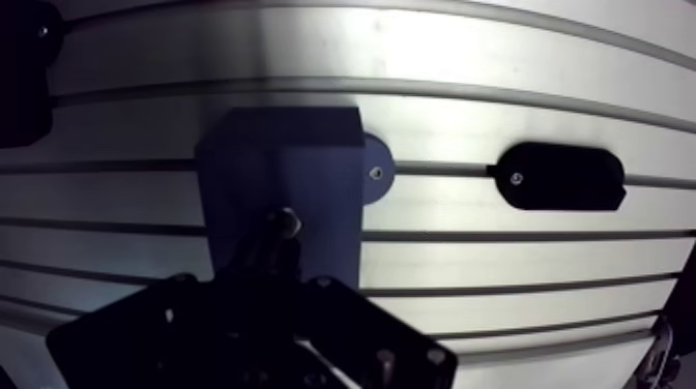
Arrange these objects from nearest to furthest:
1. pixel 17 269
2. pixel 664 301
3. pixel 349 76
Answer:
pixel 349 76, pixel 17 269, pixel 664 301

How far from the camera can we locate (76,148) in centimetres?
23.3

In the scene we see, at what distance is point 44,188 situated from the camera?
0.811 ft

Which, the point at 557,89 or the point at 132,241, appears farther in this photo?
the point at 132,241

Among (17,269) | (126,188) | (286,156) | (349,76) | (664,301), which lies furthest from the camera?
(664,301)

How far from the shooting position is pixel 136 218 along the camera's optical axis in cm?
25.9

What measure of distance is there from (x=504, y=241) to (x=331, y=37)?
184mm

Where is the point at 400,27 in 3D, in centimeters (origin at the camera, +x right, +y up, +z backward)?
(3.1, 9.8, -20.2)

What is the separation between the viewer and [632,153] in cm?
23.5

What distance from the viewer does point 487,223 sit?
0.262m

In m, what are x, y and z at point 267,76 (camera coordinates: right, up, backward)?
(-0.043, 0.074, -0.215)

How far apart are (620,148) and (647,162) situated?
35mm

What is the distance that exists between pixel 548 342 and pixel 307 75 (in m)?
0.317

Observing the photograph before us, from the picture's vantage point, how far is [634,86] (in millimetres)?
212

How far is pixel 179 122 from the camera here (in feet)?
0.748

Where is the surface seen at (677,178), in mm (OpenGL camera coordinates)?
(280, 22, -244)

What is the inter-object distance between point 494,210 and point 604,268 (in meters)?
0.134

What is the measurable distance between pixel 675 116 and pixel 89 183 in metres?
0.443

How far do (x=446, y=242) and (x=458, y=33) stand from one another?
14.0 centimetres

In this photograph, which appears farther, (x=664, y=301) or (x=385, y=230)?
(x=664, y=301)

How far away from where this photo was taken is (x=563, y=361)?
12.70 inches

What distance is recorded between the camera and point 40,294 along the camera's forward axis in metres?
0.300
